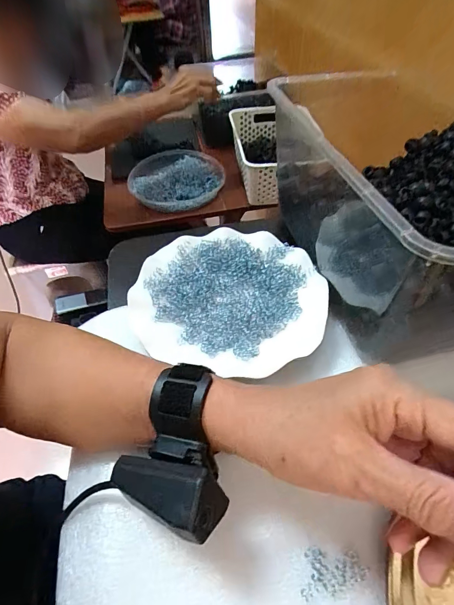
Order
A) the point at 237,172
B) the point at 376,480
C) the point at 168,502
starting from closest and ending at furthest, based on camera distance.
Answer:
the point at 376,480 < the point at 168,502 < the point at 237,172

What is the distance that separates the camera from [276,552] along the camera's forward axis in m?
0.217

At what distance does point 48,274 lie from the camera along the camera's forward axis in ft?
3.612

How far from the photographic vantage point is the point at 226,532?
0.226 meters

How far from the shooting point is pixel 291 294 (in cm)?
33.7

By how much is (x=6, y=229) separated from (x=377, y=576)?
111.0 cm

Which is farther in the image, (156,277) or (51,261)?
(51,261)

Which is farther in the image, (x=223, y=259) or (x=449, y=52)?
(x=449, y=52)

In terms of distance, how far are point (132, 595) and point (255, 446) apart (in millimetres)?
129

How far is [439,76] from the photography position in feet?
1.954

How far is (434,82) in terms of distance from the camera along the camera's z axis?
0.605m

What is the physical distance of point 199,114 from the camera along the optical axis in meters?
1.120

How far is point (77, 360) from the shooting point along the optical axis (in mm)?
249

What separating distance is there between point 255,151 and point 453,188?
2.233 feet

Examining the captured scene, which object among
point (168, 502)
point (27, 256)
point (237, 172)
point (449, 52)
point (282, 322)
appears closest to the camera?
point (168, 502)

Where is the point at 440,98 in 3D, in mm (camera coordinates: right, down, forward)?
(396, -378, 641)

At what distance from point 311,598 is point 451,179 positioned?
0.386 m

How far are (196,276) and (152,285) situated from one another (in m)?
0.045

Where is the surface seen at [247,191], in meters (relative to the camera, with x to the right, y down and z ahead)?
(0.048, -0.265, 0.826)

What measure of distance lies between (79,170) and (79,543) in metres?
1.098

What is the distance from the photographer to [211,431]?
19.7cm

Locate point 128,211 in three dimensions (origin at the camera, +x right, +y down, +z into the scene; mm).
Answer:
(-242, -224, 849)

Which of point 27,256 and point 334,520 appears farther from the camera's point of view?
point 27,256
